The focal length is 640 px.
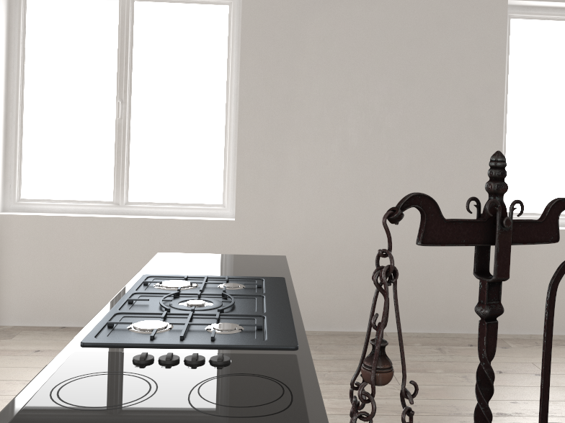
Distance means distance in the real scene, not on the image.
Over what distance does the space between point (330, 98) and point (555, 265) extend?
220 centimetres

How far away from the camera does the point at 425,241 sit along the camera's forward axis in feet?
2.47

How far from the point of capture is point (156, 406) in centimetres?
118

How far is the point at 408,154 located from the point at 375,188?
0.37 m

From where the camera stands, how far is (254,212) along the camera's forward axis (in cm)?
486

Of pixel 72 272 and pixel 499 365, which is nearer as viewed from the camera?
pixel 499 365

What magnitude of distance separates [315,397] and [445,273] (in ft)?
12.8

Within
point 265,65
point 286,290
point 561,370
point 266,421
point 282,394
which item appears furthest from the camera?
point 265,65

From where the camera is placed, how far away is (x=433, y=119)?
4.84 m

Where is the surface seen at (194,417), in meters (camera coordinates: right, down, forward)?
(-0.15, 0.36, 1.14)

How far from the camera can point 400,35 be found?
4771 millimetres

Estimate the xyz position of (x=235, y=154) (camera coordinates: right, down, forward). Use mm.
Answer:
(-370, -452, 4997)

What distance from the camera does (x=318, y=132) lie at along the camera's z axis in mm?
4822

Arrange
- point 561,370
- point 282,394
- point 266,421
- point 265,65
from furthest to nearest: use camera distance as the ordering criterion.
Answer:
point 265,65
point 561,370
point 282,394
point 266,421

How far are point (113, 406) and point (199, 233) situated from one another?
3.69 m

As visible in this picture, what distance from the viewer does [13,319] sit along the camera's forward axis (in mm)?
4872

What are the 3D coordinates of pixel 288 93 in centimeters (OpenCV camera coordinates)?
(5, -90, 478)

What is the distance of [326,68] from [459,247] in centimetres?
172

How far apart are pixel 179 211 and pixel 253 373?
12.2 ft

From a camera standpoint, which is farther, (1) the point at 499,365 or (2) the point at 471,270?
(2) the point at 471,270

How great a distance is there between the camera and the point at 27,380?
12.3 feet

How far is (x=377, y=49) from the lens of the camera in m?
4.77

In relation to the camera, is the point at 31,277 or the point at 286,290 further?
the point at 31,277
